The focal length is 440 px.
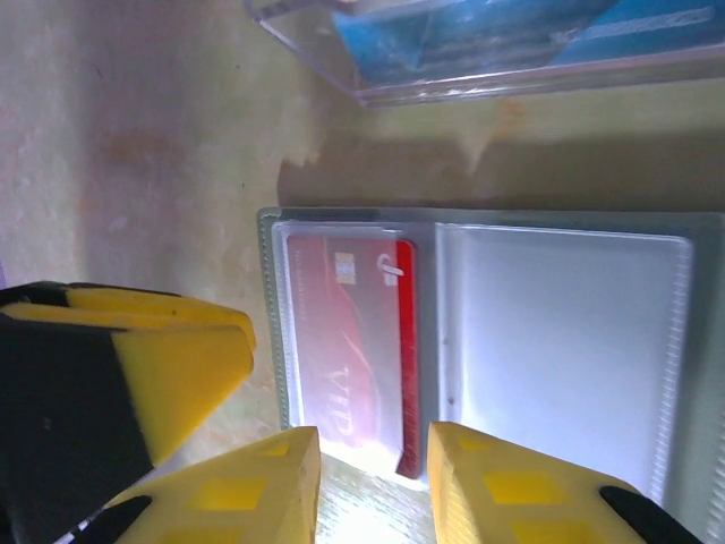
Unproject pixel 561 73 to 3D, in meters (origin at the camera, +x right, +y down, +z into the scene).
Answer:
(0.048, -0.049, 0.108)

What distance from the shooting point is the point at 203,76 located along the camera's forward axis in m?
0.193

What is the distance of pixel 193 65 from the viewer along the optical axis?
196 mm

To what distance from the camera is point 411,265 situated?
0.449 ft

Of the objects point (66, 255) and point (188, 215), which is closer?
point (188, 215)

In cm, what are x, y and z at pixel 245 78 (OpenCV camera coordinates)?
(-4.9, -7.8, 17.7)

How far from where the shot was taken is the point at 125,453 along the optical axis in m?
0.105

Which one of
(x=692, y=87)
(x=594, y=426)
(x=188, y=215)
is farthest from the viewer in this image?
(x=188, y=215)

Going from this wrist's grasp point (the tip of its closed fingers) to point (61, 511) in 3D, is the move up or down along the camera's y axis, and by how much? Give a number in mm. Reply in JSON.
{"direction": "down", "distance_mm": 19}

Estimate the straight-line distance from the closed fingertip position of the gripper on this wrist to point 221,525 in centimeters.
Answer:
4.1

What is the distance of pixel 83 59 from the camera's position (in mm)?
257

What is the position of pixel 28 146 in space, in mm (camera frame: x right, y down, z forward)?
(-264, -99, 342)

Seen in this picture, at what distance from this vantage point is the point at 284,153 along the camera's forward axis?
6.81 inches

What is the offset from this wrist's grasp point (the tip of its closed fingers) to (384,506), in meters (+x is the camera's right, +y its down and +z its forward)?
(0.006, 0.061, 0.090)

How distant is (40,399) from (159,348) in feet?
0.086

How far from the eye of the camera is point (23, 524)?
0.324 ft

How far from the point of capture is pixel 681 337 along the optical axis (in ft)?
0.322

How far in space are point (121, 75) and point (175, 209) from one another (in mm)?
79

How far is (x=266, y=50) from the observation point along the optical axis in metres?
0.167

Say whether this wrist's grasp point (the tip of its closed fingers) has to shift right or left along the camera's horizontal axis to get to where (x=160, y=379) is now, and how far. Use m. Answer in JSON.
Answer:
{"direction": "left", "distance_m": 0.053}

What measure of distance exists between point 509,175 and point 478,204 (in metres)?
0.012

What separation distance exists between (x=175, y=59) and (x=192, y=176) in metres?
0.053

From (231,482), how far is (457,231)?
8.6 cm

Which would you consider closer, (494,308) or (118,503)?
(118,503)

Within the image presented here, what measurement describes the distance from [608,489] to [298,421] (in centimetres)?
14.4

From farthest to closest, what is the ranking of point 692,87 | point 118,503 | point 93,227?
point 93,227 → point 692,87 → point 118,503

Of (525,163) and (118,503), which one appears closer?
(118,503)
